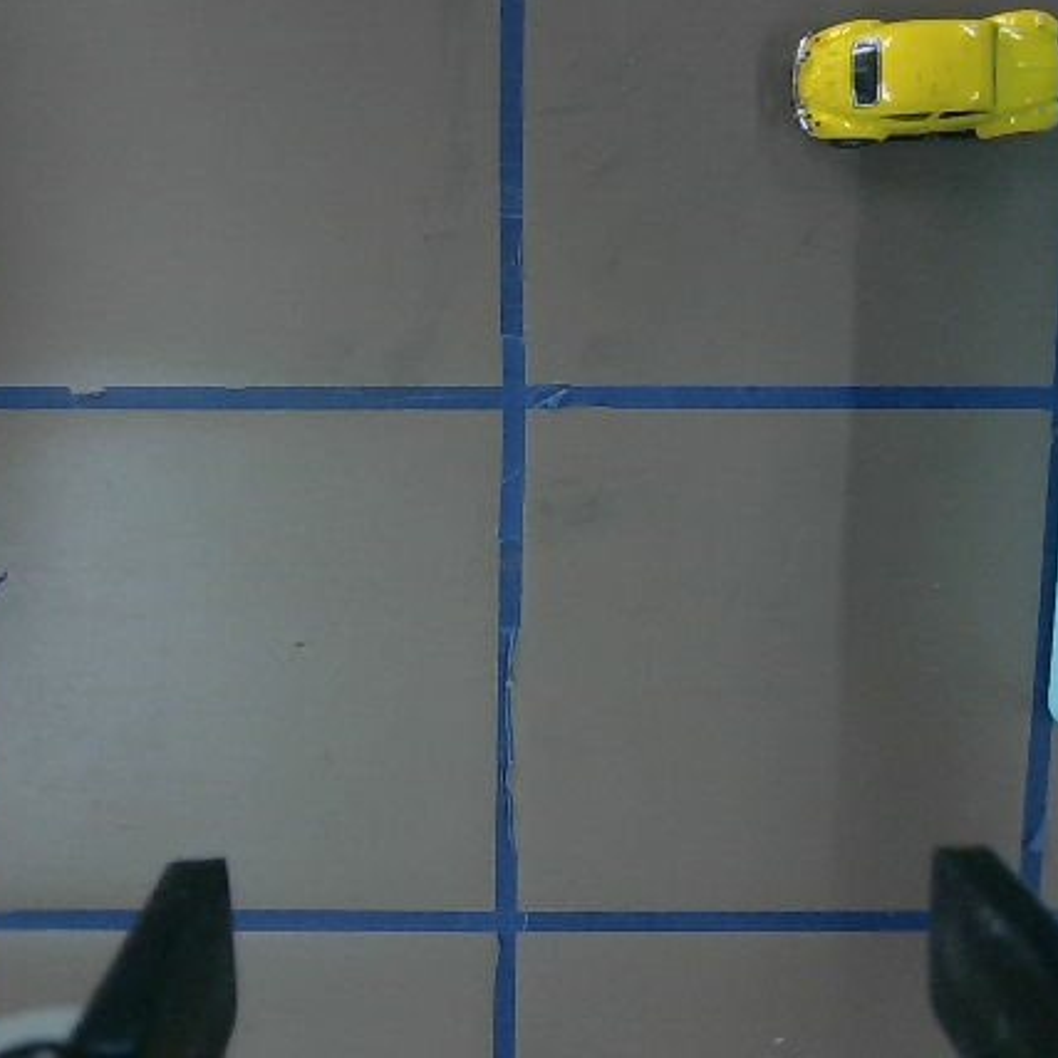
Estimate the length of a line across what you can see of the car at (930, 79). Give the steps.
Physical size: about 4.4 cm
Edges: (927, 21), (934, 135)
Size in pixels = sqrt((934 - 927)^2 + (135 - 21)^2) = 114 px
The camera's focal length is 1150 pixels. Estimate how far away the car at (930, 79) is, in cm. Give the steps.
Distance = focal length * physical size / size in pixels = 1150 * 4.4 / 114 = 44.4 cm
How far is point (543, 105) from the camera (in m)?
0.480
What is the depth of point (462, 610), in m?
0.507
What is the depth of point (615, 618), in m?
0.508
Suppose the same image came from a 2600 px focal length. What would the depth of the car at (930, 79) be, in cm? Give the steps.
Distance = focal length * physical size / size in pixels = 2600 * 4.4 / 114 = 100.4 cm
